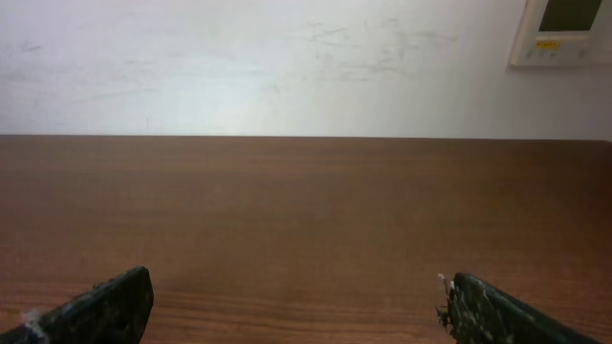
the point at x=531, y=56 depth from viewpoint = 53.2 cm
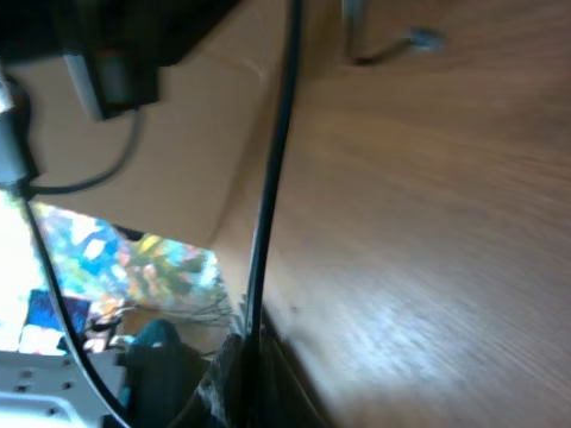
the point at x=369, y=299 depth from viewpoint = 33.4 cm
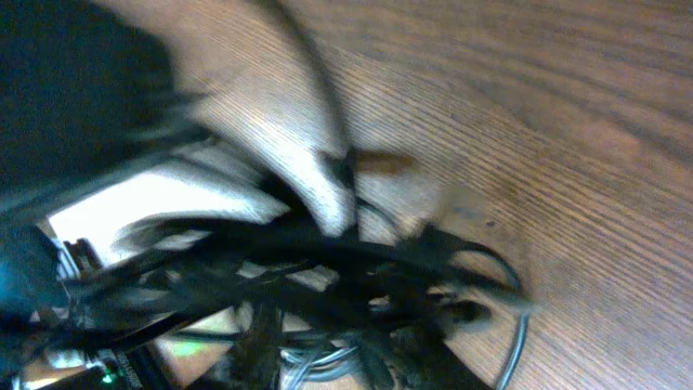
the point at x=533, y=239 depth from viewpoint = 12.7 cm
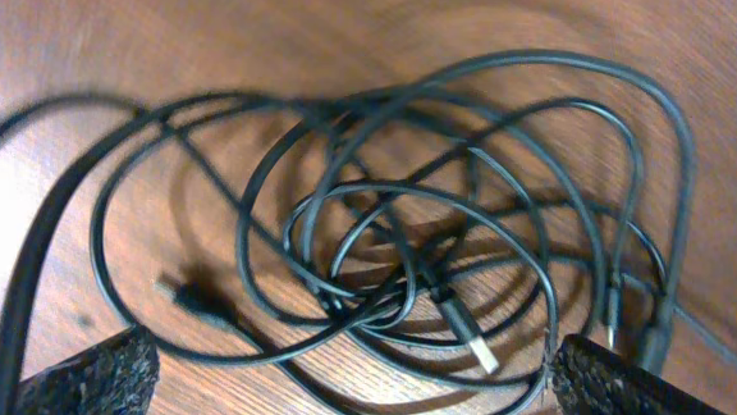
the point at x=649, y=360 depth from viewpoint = 15.9 cm
